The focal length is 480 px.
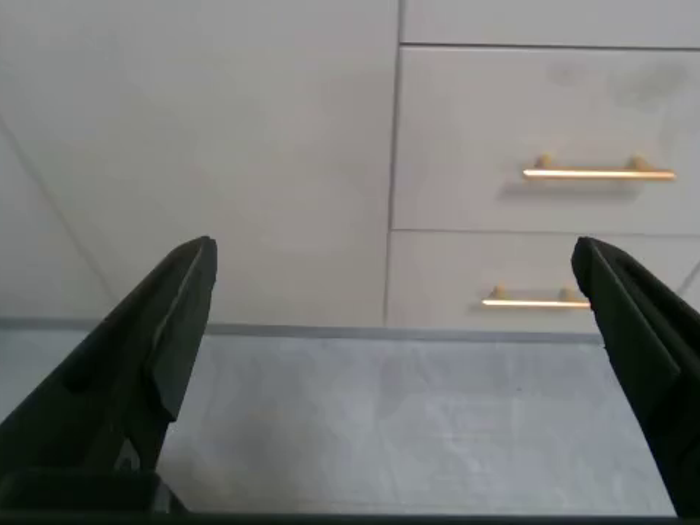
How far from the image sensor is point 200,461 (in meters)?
0.678

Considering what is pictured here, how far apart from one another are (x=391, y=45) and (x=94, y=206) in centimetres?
41.8

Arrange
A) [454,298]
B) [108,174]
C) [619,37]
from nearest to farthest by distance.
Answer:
[619,37], [108,174], [454,298]

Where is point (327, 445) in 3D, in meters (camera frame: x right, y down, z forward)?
(-0.032, 0.260, 0.680)

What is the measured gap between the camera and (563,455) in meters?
0.666

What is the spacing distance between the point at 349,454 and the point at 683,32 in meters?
0.612

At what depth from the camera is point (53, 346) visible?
2.611 ft

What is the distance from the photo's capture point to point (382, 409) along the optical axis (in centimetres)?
70.5

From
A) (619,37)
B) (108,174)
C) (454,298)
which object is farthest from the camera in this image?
(454,298)

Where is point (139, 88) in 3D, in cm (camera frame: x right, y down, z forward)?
(-20.4, -17.0, 46.7)

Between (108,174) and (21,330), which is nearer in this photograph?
(108,174)

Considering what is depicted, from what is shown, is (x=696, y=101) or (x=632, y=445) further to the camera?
(x=632, y=445)

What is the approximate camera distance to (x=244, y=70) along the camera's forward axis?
448 millimetres

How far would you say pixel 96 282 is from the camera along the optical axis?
72.8 centimetres

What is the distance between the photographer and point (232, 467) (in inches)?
26.38

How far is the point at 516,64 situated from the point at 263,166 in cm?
28.4

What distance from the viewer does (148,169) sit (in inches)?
21.72

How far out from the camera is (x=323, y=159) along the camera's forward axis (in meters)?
0.531

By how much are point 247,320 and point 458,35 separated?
21.98 inches

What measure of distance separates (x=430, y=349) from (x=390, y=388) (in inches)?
3.78

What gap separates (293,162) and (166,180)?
156 millimetres

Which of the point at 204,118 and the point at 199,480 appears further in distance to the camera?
the point at 199,480

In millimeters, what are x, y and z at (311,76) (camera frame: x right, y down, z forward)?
(-36, -175, 449)
